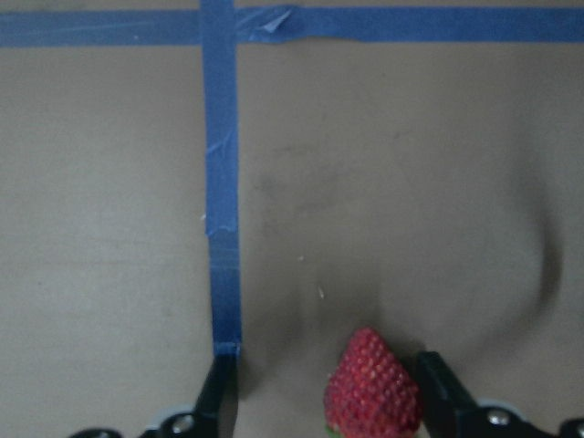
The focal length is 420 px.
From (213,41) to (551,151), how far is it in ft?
0.366

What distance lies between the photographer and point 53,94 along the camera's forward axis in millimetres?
129

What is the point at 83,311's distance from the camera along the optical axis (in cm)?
14.3

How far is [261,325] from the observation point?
14.5 cm

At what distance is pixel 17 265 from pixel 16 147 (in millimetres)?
39

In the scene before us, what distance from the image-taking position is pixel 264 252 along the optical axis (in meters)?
0.140

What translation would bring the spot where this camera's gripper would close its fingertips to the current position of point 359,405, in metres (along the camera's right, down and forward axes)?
(0.007, -0.003, -0.035)

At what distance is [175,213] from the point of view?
13.7 cm

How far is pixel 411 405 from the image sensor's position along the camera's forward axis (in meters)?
0.127

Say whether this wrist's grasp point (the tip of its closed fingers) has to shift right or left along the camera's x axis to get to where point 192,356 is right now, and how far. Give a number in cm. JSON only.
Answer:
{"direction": "left", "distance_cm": 4.7}

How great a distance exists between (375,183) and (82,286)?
102 millimetres

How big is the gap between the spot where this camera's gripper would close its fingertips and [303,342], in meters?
0.022

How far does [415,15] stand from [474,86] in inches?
1.11

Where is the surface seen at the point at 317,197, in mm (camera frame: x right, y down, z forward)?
(8, -7, 137)

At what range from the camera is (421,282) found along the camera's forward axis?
143 mm

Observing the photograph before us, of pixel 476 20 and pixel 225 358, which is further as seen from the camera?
pixel 225 358

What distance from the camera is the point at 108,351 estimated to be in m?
0.146

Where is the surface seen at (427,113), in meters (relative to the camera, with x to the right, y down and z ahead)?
(0.042, -0.033, 0.132)

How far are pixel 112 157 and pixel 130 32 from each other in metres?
0.038

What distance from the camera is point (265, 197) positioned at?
0.136 meters

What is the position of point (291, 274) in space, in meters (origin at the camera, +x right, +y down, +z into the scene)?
(-0.001, 0.018, 0.142)

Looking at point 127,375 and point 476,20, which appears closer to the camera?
point 476,20

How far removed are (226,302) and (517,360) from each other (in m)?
0.105
